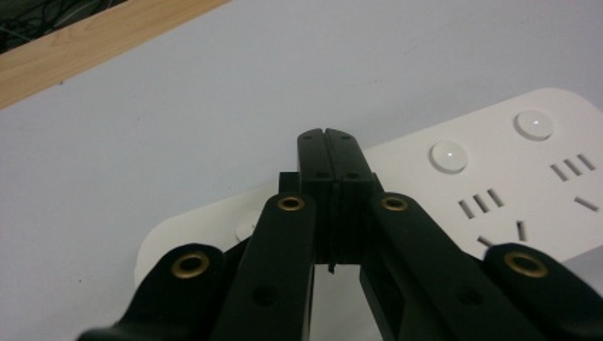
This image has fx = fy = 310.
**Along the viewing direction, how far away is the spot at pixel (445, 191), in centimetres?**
Around 12.2 centimetres.

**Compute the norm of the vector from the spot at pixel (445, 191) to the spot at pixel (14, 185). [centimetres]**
They're about 22.7 centimetres apart.

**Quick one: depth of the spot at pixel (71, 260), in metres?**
I'd estimate 0.151 metres.

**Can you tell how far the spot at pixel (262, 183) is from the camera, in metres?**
Looks like 0.165 metres.

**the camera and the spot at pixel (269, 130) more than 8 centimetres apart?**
Yes

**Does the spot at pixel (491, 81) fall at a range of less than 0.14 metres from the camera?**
No

